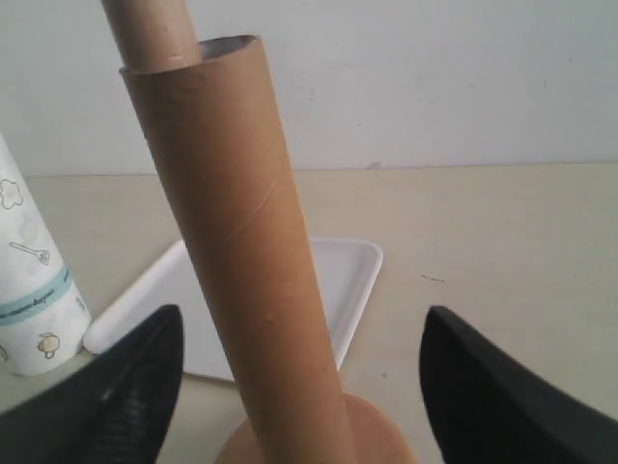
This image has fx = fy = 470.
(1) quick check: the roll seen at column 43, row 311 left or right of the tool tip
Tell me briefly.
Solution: Left, as far as I can tell.
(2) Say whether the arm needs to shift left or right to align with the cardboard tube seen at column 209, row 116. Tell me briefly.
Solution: The cardboard tube seen at column 209, row 116? left.
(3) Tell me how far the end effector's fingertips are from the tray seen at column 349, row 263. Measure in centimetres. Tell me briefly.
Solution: Distance is 36.5 cm.
